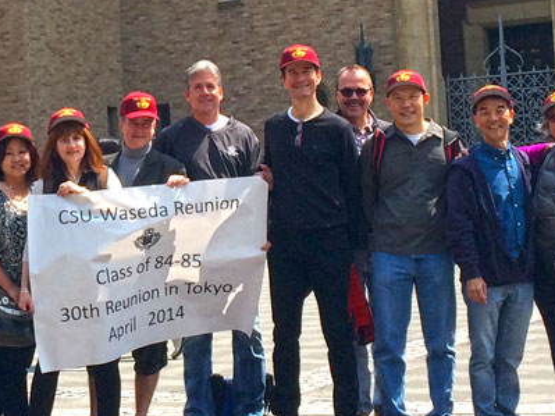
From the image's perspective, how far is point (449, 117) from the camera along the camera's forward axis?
2417 cm

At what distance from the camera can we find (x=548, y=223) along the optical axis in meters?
6.04

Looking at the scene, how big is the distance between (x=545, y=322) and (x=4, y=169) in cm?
304

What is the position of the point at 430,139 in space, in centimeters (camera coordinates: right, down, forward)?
(83, -37, 625)

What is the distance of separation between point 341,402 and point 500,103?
181 centimetres

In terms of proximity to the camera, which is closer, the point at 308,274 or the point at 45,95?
the point at 308,274

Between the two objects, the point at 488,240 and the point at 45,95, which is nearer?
the point at 488,240

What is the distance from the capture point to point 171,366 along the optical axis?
927cm

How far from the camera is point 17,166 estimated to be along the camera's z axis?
6.30m

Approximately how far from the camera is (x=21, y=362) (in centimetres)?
633

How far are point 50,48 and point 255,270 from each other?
1895cm

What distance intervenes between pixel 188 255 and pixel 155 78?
67.1 feet

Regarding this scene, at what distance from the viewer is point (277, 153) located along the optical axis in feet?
20.8

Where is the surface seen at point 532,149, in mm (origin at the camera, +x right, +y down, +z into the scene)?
(1405, -322, 6362)

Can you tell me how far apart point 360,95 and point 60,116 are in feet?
5.55

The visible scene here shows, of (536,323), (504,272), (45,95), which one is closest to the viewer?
(504,272)

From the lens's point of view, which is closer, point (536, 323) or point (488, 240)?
point (488, 240)

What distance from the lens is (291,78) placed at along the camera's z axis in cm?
631

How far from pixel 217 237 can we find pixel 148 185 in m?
0.52

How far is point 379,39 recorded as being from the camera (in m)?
24.2

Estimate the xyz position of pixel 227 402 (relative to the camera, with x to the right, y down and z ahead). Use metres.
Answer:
(-0.29, 1.12, 6.68)

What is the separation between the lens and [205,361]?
6.70 m

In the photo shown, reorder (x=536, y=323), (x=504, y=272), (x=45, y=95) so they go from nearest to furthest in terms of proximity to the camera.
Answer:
(x=504, y=272) → (x=536, y=323) → (x=45, y=95)
